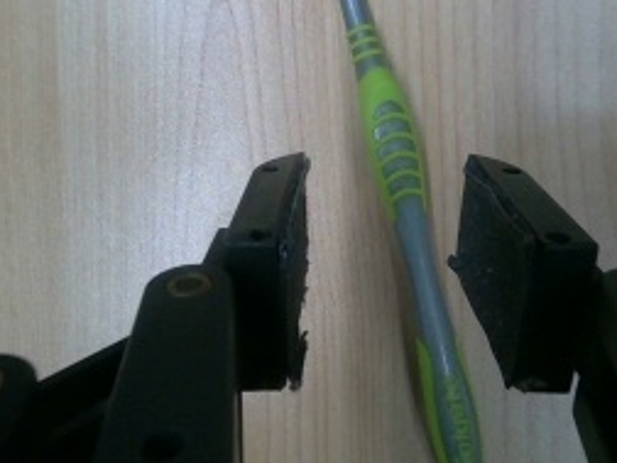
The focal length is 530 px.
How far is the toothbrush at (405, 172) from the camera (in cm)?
13.0
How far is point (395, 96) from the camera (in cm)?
13.0
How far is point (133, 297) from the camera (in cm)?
14.8
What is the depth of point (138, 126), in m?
0.146
